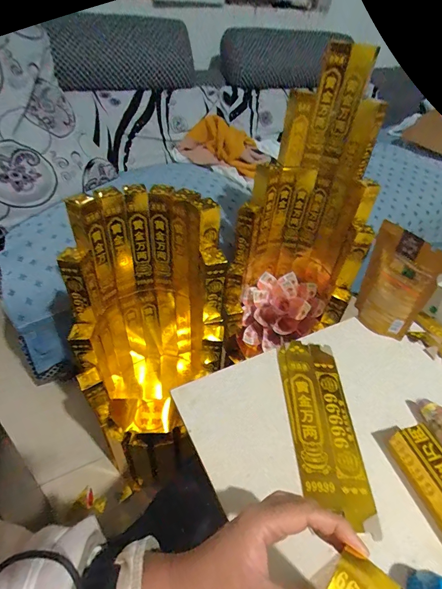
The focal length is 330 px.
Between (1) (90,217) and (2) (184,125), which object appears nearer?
(1) (90,217)

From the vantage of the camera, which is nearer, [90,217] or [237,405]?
[237,405]

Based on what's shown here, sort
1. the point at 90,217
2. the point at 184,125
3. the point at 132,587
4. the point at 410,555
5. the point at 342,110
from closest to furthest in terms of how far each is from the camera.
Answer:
the point at 132,587, the point at 410,555, the point at 90,217, the point at 342,110, the point at 184,125

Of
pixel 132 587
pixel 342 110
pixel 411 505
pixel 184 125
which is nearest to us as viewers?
pixel 132 587

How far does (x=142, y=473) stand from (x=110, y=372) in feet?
0.97

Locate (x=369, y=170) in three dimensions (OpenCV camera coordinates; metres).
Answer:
(0.595, -0.498, 1.333)

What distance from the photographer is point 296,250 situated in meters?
0.92

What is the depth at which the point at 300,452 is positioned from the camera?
443 millimetres

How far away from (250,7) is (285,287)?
4.588 feet

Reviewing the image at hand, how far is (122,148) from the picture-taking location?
3.963 feet

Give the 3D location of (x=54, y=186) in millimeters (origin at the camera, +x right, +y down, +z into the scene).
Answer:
(-511, -332, 1022)

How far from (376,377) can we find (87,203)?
22.55 inches

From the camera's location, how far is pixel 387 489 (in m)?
0.42

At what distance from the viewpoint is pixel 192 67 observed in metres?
1.33

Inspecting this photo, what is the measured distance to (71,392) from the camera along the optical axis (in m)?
1.06

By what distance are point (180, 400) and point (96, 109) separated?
1081 mm

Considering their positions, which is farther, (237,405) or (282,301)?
(282,301)

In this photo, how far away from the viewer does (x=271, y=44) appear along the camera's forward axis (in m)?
1.43

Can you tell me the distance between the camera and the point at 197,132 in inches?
50.20

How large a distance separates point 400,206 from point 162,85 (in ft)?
3.21

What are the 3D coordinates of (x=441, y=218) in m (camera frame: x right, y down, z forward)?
(0.873, -0.303, 1.318)

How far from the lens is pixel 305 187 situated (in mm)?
788

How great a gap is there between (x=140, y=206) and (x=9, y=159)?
21.54 inches
